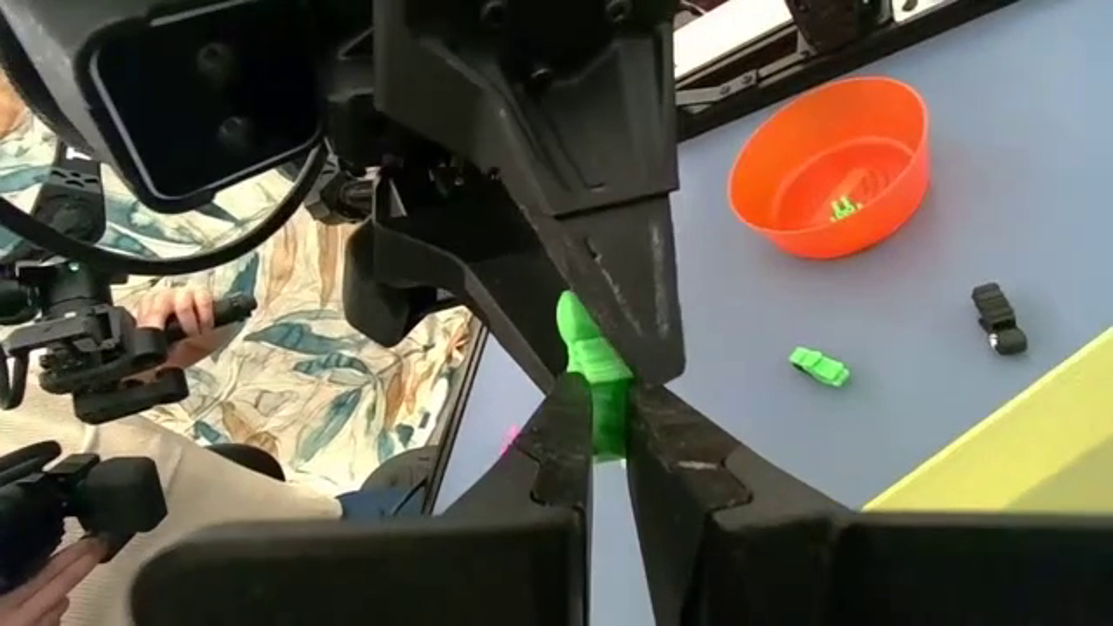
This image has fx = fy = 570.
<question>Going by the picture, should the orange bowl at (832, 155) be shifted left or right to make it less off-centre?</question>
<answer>Left.</answer>
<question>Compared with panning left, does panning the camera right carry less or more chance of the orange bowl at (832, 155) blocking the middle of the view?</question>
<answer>More.</answer>
